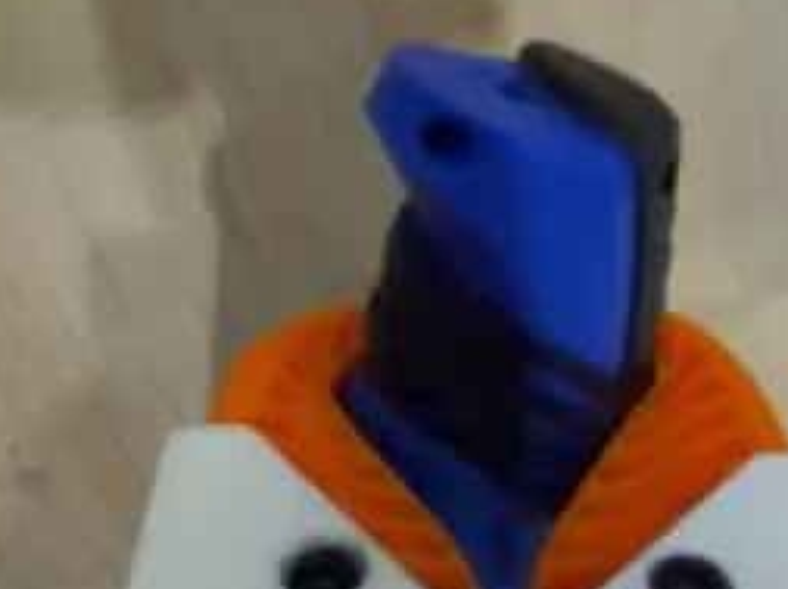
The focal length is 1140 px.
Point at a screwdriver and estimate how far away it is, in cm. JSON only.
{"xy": [518, 210], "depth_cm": 14.6}
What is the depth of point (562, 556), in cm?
12.7
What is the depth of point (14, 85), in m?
0.24
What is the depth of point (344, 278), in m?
0.28
